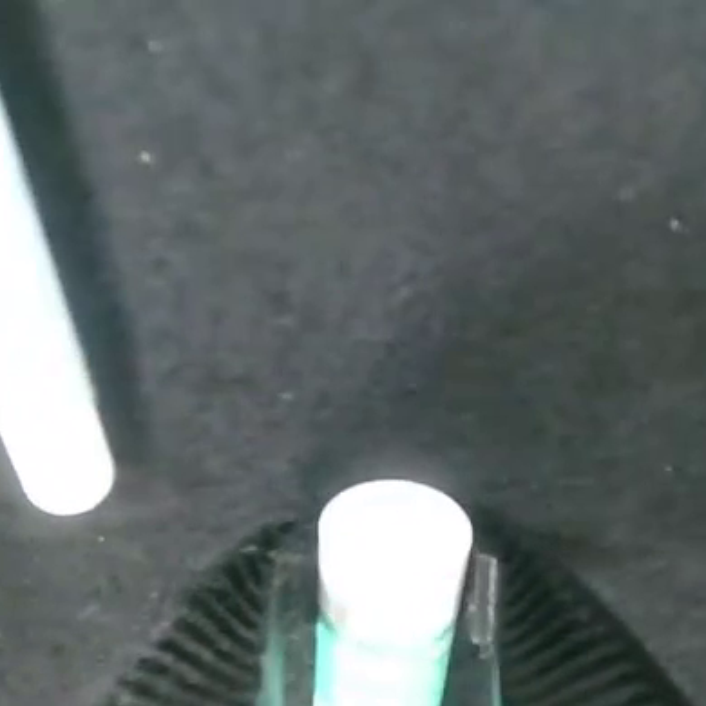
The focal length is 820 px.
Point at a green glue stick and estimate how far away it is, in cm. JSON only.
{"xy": [395, 538], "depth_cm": 11.5}
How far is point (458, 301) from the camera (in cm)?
9.8
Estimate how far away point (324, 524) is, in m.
0.116
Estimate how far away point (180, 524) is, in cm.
12.0
